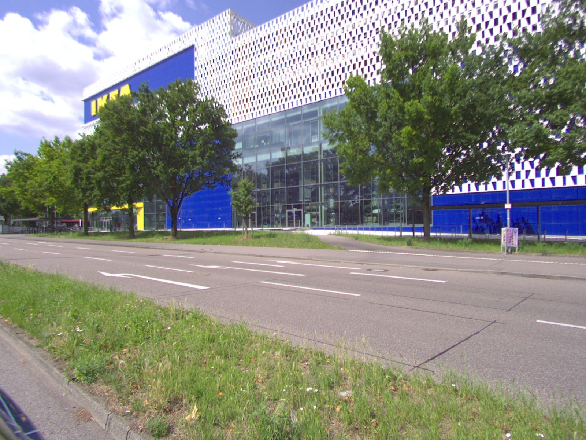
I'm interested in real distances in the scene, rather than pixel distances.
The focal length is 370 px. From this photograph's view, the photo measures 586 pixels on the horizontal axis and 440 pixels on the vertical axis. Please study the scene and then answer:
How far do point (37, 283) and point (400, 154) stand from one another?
63.9ft

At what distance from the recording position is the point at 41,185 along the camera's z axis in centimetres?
4381

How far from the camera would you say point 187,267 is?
511 inches

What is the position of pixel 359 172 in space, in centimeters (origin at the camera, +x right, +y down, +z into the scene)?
(469, -327, 2597)

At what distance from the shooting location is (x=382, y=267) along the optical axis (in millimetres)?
14342

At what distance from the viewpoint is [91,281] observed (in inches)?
365

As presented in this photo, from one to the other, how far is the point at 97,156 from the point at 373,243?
96.9 ft

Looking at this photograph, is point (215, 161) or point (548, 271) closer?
point (548, 271)

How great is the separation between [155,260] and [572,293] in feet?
47.3

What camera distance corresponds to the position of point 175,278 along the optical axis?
10.2 m

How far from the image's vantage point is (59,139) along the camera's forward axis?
55.9 meters

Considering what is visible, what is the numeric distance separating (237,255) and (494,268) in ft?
42.3

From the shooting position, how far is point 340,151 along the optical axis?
80.9ft

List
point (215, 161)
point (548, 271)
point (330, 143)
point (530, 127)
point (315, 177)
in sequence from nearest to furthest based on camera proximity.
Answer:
point (548, 271) < point (530, 127) < point (330, 143) < point (215, 161) < point (315, 177)

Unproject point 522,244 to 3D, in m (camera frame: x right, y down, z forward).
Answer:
(11.28, 1.17, 18.02)

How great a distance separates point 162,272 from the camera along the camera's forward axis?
37.5 ft

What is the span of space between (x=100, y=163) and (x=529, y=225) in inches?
1596

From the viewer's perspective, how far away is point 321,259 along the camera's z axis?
17.0m

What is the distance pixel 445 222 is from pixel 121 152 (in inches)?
1221

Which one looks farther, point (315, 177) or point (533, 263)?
point (315, 177)

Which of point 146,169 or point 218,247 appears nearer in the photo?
point 218,247

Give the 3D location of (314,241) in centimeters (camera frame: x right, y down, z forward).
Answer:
(153, 147, 2633)

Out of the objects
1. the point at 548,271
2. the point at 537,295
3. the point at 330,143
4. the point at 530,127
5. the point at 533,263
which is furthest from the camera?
the point at 330,143
